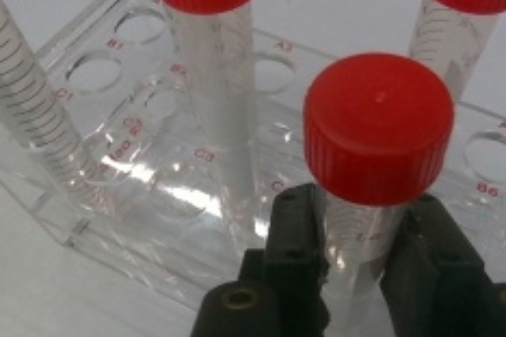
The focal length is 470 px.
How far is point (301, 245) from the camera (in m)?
0.080
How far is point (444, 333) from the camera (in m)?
0.075
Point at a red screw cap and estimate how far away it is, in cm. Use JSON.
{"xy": [379, 104], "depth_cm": 5.1}
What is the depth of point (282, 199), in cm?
10.1
